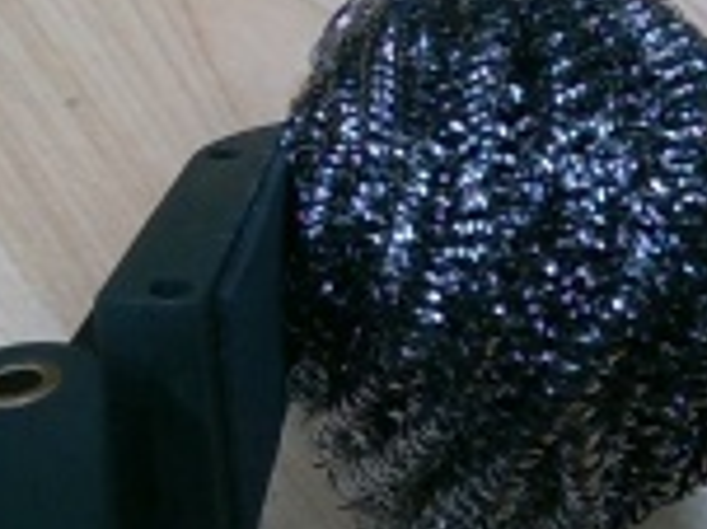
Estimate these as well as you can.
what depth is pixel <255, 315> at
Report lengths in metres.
0.078m

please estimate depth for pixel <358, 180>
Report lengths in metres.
0.083m

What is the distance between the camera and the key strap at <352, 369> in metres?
not in the image

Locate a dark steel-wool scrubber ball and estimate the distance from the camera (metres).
<540, 222>, 0.077m

